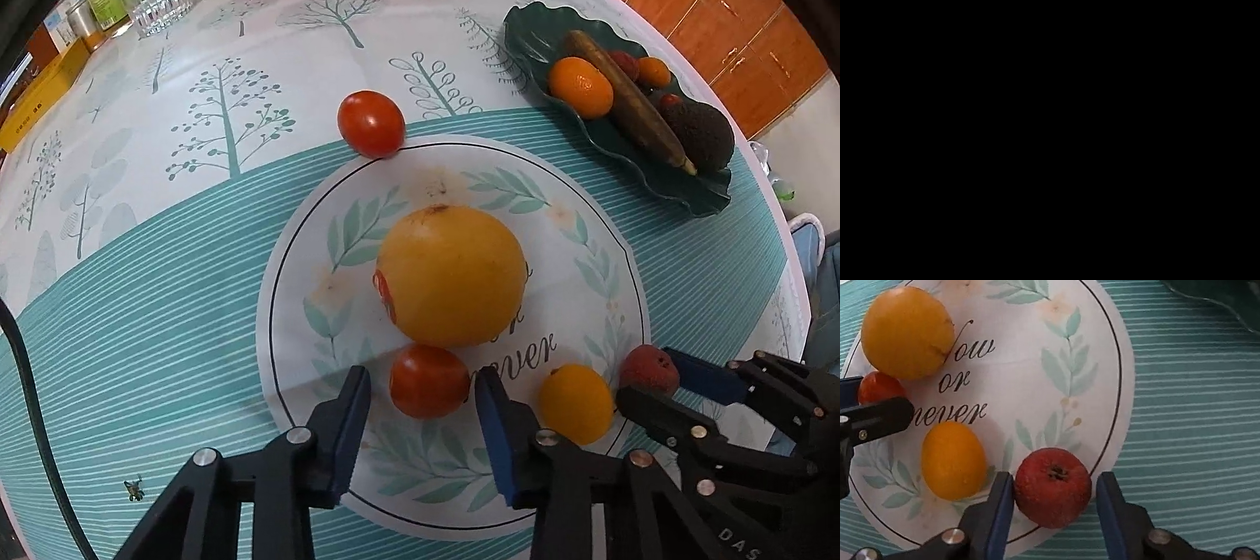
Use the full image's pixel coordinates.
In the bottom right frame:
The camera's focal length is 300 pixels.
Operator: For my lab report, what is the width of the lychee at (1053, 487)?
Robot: I'd put it at 31 mm.
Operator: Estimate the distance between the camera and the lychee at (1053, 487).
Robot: Its depth is about 103 mm.
